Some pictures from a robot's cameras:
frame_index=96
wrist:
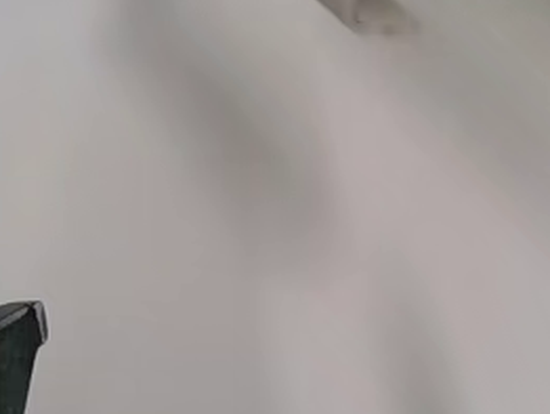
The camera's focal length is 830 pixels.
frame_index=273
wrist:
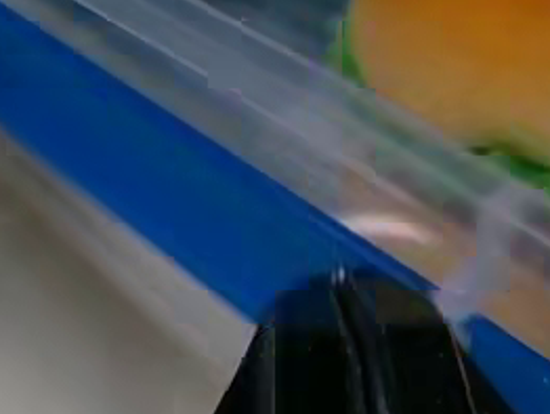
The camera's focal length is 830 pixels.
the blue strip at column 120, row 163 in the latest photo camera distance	15.3 cm
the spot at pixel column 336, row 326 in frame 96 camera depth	19.2 cm
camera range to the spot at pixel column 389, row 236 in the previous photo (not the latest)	20.6 cm
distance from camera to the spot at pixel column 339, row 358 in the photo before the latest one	18.7 cm
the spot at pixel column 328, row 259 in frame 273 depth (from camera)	12.4 cm
